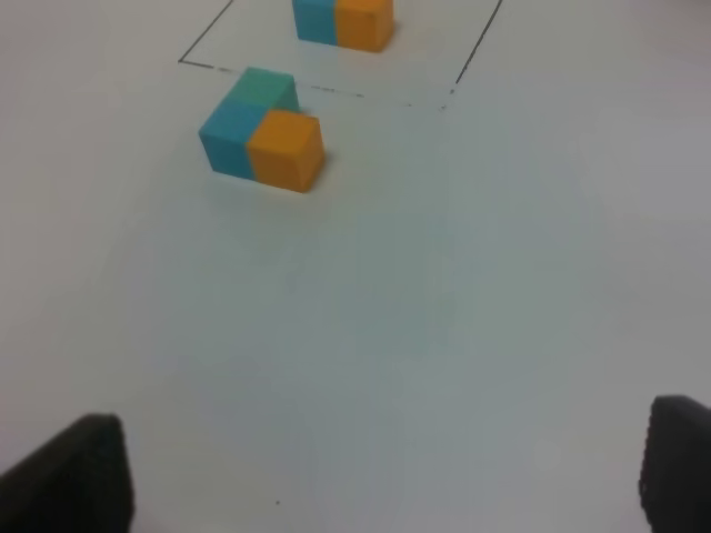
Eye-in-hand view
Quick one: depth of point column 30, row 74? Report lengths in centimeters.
It's roughly 58.8 cm from the lens.
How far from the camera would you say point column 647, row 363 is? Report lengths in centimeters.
Estimated at 37.5 cm.
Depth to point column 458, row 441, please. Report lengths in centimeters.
Roughly 35.5 cm from the viewpoint.
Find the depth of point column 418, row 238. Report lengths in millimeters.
442 mm.
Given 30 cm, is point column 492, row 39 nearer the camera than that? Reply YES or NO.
NO.
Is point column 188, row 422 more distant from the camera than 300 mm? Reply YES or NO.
YES.
